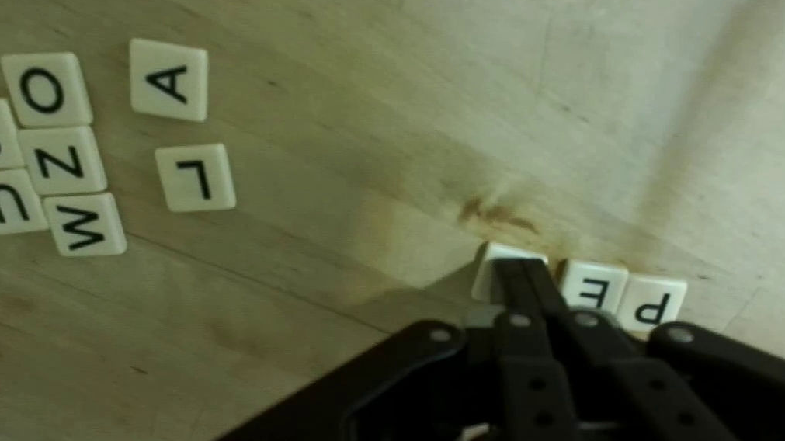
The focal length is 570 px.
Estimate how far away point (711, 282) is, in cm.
17.5
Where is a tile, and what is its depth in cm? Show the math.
Pixel: (193, 165)
Edge pixels: (161, 182), (231, 175)
Apparent span = sqrt((231 - 161)^2 + (182 - 175)^2) = 70 px
Actual span ≈ 2.0 cm
Distance from the camera = focal length * actual span / apparent span = 570 * 2.0 / 70 = 16.3 cm
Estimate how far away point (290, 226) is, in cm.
16.8
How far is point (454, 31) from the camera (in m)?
0.146
